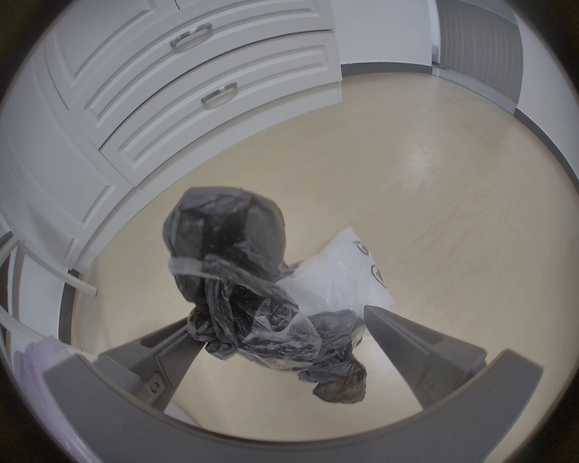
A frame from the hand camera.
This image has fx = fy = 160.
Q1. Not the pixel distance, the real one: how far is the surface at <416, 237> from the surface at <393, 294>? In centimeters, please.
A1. I get 8.2 centimeters.

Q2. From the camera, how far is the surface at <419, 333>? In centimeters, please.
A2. Its depth is about 4.7 centimeters.

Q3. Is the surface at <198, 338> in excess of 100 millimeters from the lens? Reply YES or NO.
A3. NO

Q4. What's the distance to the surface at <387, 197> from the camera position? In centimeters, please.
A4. I'd estimate 21.4 centimeters.

